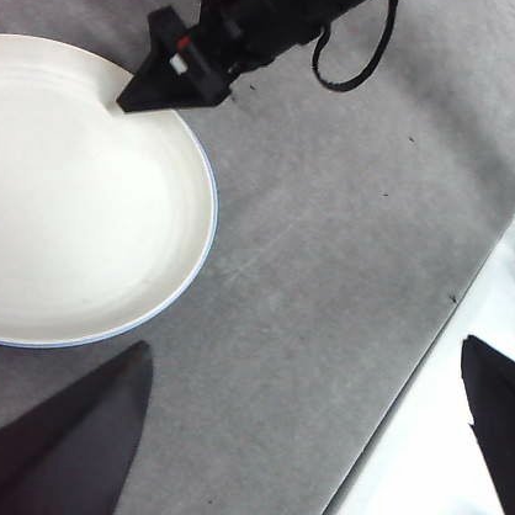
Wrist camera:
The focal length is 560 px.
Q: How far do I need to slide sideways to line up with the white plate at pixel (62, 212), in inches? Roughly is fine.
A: 6 in to the left
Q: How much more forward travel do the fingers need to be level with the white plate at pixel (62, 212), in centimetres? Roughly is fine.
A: 21 cm
